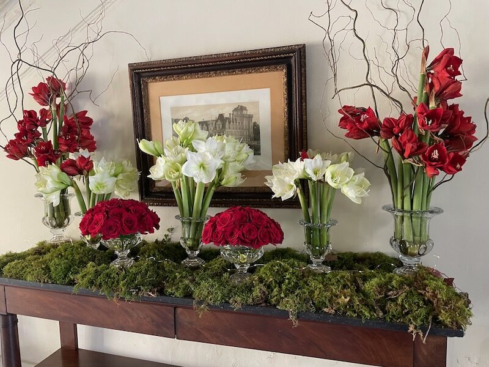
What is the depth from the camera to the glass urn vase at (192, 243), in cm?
108.1
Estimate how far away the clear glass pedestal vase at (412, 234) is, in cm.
89.9
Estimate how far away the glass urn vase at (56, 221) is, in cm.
127.6
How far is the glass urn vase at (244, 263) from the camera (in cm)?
95.3
